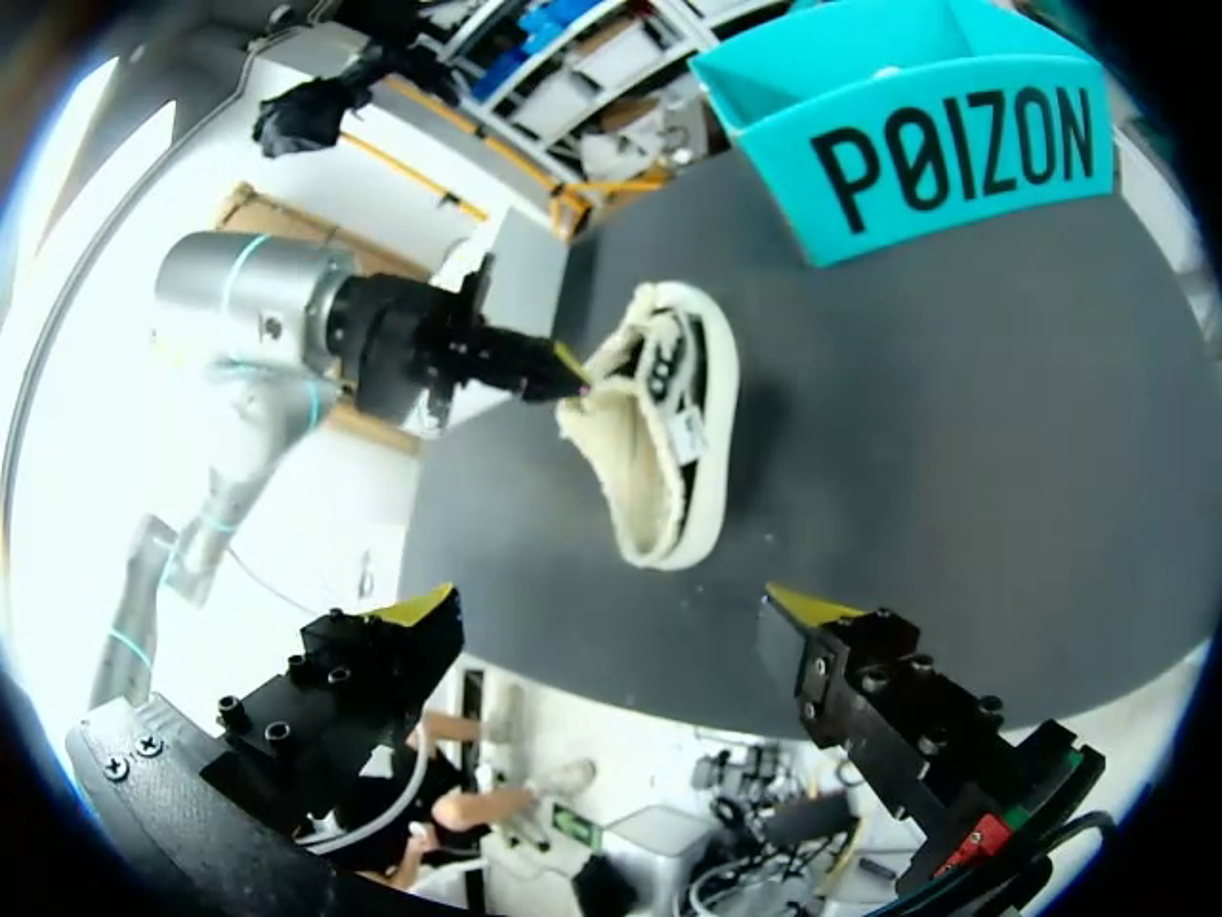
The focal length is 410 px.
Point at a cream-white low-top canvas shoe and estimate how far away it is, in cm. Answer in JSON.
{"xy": [659, 430], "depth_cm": 26.5}
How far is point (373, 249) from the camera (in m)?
1.385
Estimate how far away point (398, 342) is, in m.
0.182
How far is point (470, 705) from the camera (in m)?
1.543
